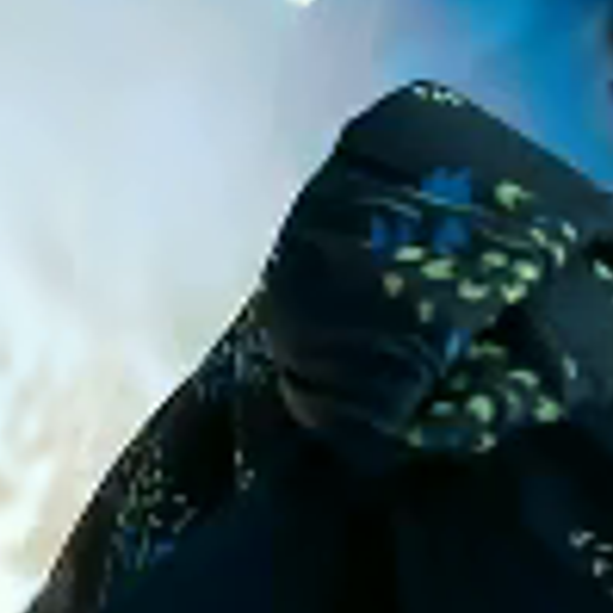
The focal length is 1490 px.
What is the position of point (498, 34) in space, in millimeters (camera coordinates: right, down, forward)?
(149, -212, 1149)

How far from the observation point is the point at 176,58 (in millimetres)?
882

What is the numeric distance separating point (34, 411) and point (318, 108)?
0.334 meters

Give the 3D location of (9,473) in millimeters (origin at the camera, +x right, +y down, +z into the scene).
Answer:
(-135, 76, 682)

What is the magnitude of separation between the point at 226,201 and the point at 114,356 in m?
0.146

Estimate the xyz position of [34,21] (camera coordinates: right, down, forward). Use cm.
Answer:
(-15.0, -15.7, 81.7)

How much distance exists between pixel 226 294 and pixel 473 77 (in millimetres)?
361

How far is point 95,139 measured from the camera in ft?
2.652

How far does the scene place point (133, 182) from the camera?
0.813 meters

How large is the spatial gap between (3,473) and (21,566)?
43 mm

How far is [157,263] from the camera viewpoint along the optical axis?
798mm

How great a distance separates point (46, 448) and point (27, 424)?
15 mm

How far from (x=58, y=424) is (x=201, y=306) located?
4.93 inches

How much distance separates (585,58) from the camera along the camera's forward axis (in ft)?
4.025

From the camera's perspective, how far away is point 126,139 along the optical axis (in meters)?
0.825

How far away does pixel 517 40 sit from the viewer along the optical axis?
1163 mm

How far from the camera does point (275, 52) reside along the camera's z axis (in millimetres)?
950

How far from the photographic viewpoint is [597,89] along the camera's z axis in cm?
121.9
